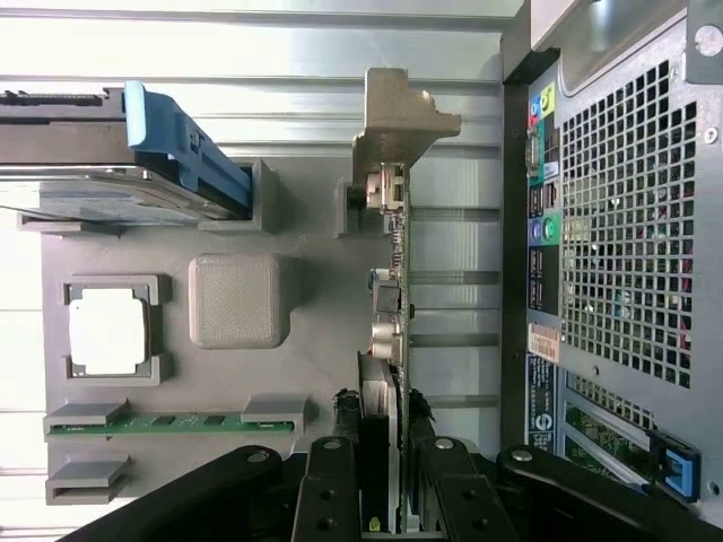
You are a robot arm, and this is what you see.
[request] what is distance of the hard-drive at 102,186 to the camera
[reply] 139 millimetres.
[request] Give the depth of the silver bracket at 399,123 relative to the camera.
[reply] 106 millimetres.
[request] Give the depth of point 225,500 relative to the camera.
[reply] 88 millimetres.
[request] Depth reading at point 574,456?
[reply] 249 millimetres.
